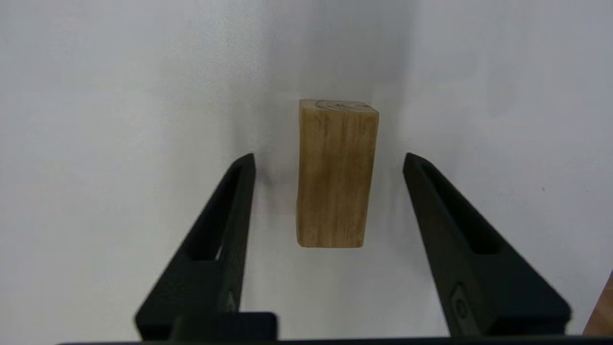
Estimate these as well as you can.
How far is the arched block at 337,173 from where the picture was taken (centimeters)? A rough figure will do.
=> 12 centimeters
how far is the arched block at 337,173 from the spot at 294,144 in real life
Give it in centimeters. A rough figure will do.
=> 3 centimeters
What is the Euclidean distance between the spot at 412,163 and the spot at 291,51 (centimeters)? A rough figure will do.
=> 7 centimeters
